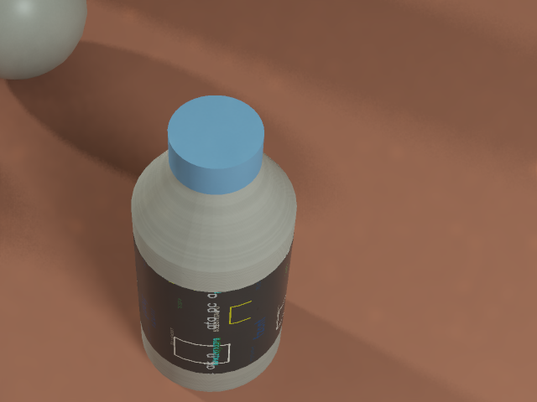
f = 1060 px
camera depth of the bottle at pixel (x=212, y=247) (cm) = 34.0
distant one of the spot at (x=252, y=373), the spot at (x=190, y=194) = spot at (x=252, y=373)
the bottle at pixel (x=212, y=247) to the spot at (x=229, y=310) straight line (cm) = 3.3
